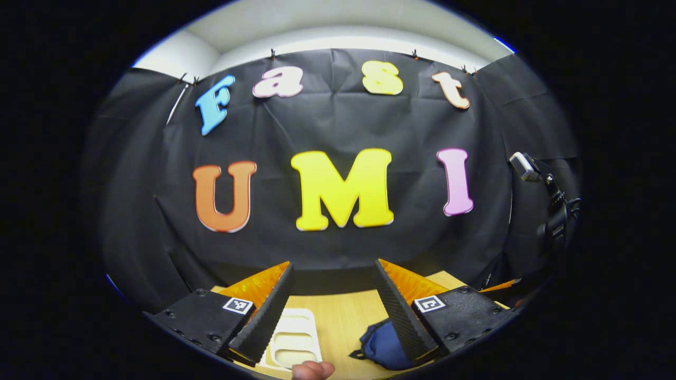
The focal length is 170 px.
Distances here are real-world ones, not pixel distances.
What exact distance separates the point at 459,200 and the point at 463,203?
1.08 inches

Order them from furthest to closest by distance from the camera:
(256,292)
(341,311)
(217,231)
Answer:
(217,231), (341,311), (256,292)

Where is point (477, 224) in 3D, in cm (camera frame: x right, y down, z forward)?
(60.5, 15.6, 52.1)

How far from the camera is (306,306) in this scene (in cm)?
45.9

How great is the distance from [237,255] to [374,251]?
1.738 ft

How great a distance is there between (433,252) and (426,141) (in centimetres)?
50.3

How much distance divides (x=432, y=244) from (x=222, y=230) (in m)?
0.827

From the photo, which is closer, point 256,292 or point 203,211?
point 256,292

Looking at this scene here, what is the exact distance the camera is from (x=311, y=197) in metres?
0.559

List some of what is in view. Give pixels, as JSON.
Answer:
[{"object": "bookshelf", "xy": [293, 343]}, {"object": "stand", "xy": [559, 219]}, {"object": "schoolbag", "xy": [383, 348]}]

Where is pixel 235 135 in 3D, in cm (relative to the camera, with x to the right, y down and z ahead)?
(-41.7, -26.1, 55.8)

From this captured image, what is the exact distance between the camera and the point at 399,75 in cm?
57.9

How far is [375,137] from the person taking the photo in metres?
0.575

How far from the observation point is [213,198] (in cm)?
53.4

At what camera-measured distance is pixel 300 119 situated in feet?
1.887

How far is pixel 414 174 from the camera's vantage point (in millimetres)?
556

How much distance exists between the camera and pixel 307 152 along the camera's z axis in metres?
0.566

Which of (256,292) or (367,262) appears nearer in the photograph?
(256,292)
